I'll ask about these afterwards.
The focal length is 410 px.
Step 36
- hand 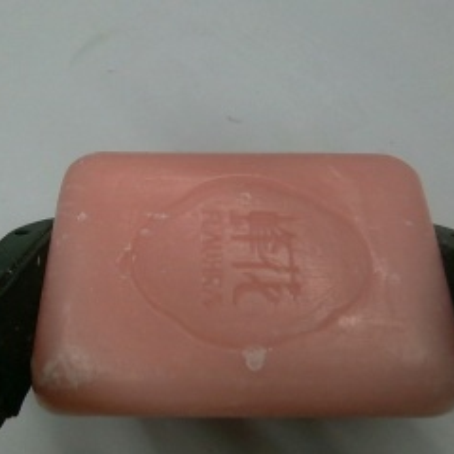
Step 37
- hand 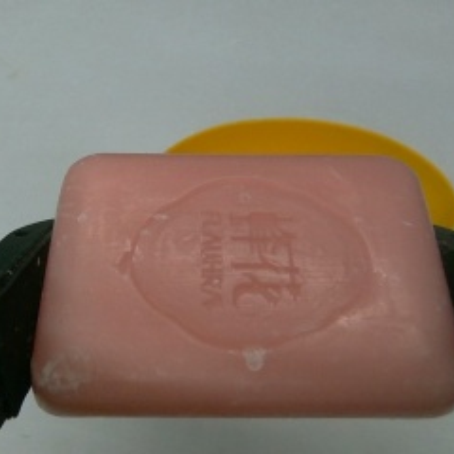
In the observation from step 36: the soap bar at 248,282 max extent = 7 cm
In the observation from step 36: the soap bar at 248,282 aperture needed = 5 cm
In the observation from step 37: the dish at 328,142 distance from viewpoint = 18 cm
